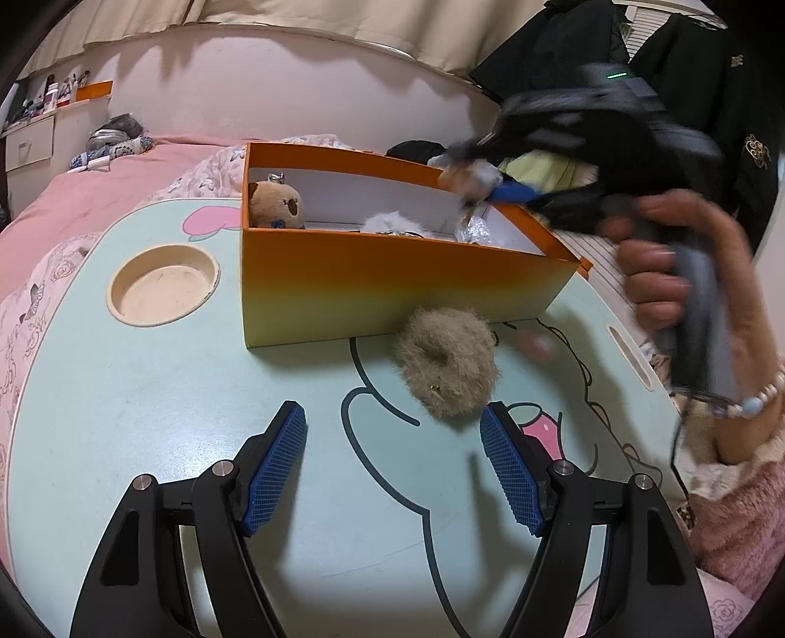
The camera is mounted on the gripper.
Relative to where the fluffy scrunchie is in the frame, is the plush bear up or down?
up
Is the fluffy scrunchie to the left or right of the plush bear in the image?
right
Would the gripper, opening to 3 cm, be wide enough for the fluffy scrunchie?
no
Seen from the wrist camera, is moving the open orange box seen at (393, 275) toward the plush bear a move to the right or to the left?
left
